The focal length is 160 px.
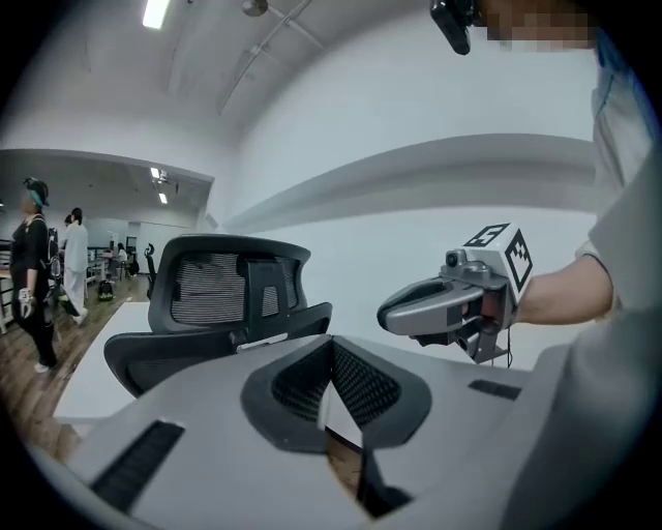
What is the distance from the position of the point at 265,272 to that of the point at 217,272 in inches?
2.95

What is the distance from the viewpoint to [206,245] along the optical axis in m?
0.187

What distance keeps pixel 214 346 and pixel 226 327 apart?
31mm

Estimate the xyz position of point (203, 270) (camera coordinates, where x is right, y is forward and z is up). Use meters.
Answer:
(-0.191, 0.192, -0.010)

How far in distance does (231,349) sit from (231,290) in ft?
0.288

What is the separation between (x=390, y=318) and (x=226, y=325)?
0.729 ft

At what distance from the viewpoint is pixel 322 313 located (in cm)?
37.6

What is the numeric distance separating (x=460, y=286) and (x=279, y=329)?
0.832 feet

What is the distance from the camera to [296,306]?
0.353 metres

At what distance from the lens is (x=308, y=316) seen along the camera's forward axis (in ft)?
1.047

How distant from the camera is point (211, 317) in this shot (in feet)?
0.628

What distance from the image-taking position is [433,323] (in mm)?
124

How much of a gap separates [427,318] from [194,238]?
0.968ft

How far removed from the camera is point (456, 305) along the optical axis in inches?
4.68

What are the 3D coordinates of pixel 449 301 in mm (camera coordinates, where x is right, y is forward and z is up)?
(107, 121, -35)

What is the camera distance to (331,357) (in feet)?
0.326

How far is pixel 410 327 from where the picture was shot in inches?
5.17

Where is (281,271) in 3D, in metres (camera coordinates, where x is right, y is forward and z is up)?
(-0.081, 0.243, -0.012)
